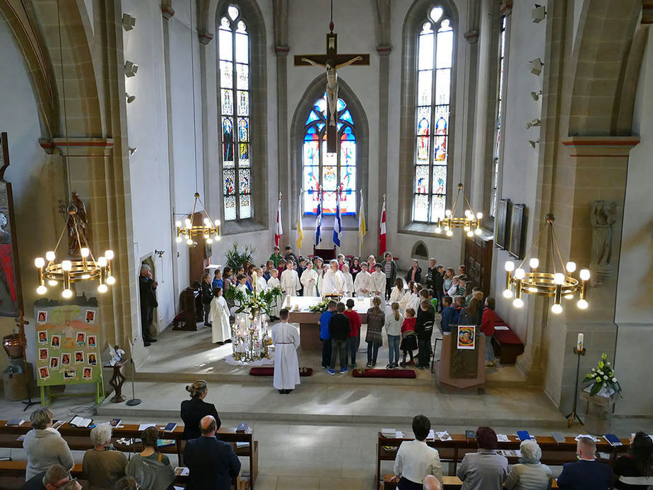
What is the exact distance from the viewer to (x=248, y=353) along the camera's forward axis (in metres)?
12.6

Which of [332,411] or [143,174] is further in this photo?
[143,174]

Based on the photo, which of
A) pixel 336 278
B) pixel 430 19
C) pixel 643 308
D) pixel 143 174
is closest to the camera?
pixel 643 308

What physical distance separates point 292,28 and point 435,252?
8930 mm

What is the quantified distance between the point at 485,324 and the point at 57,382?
8.16 metres

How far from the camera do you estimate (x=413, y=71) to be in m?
19.8

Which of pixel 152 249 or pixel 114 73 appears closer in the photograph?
pixel 114 73

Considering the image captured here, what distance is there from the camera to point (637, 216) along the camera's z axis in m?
10.1

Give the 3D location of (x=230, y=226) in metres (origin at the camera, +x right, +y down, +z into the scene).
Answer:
(-3.13, -0.60, 19.42)

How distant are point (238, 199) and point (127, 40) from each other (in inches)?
326

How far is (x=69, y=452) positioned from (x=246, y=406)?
172 inches

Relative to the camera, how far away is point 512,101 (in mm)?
13797

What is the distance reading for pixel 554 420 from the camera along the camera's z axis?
406 inches

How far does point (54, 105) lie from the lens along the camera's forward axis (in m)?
10.9

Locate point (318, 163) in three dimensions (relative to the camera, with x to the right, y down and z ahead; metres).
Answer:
(-0.29, -2.91, 21.42)

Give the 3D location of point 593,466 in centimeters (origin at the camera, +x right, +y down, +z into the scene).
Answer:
(269, 223, 603)

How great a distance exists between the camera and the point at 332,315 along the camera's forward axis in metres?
11.9

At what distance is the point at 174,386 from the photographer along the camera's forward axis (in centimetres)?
1177

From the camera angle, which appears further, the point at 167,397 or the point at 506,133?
the point at 506,133

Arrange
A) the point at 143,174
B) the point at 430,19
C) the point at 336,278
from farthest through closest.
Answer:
the point at 430,19, the point at 336,278, the point at 143,174

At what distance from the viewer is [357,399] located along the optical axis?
11.2 m

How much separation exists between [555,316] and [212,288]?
851 cm

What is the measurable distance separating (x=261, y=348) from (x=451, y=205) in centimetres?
924
